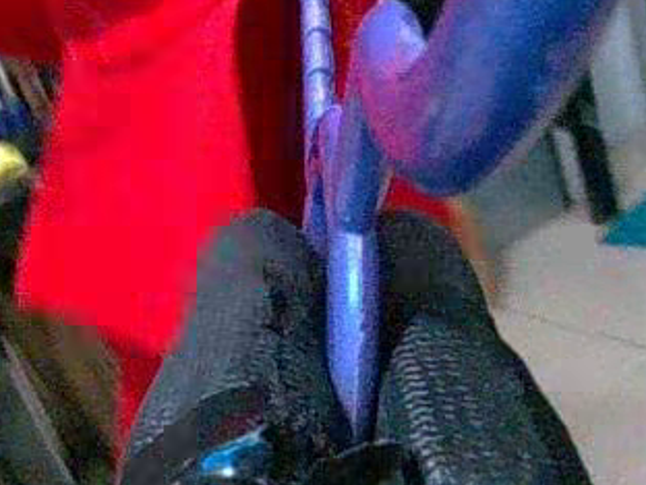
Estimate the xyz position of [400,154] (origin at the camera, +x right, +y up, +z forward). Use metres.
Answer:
(0.005, 0.006, 0.059)

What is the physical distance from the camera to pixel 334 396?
68 mm

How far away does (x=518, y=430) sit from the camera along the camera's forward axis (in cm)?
6.3

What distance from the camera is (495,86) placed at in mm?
56

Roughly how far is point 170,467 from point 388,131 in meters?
0.028

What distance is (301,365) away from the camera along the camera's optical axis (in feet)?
0.218

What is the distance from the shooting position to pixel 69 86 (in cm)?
17.5

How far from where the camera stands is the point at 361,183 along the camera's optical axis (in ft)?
0.238

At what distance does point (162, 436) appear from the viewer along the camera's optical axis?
0.203 feet

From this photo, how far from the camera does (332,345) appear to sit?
72 mm

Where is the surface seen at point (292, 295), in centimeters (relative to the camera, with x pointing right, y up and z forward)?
(-0.3, -0.5, 7.3)

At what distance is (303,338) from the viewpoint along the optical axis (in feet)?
0.227

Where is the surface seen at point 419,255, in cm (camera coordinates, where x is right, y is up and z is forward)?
(0.9, -0.1, 8.0)
